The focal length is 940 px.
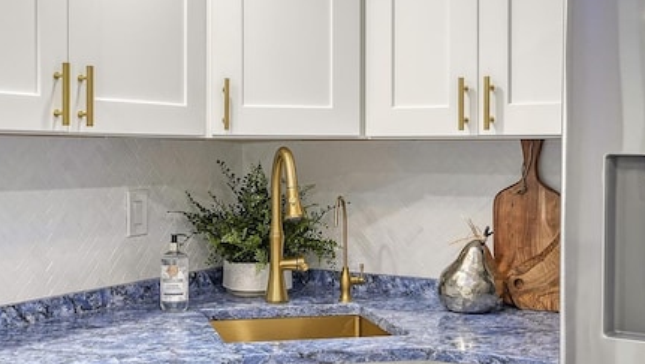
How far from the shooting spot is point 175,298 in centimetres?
245

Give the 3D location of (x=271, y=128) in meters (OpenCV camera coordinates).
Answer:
(-0.13, -0.14, 2.35)

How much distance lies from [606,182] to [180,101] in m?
1.06

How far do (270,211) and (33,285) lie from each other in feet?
2.30

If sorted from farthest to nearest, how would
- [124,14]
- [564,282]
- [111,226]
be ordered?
1. [111,226]
2. [124,14]
3. [564,282]

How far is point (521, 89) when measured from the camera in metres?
2.23

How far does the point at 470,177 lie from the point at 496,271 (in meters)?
0.27

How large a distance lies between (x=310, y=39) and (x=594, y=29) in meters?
0.94

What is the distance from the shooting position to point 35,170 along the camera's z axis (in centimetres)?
228

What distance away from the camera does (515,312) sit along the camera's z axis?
98.4 inches

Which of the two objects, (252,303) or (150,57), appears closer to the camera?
(150,57)

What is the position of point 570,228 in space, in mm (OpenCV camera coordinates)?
(422, 79, 1601)

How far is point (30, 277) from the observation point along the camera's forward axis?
2.27 meters

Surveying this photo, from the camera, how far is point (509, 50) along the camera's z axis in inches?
88.2

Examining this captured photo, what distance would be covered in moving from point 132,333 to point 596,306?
108 centimetres

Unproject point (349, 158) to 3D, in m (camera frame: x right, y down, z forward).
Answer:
(0.08, -0.07, 2.85)

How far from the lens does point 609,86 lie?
156 centimetres

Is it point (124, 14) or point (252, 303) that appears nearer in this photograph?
point (124, 14)

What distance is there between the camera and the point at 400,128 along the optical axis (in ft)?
7.83

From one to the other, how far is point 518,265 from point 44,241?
1.25 metres

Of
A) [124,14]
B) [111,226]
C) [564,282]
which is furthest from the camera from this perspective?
[111,226]

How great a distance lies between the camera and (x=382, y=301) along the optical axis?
265cm
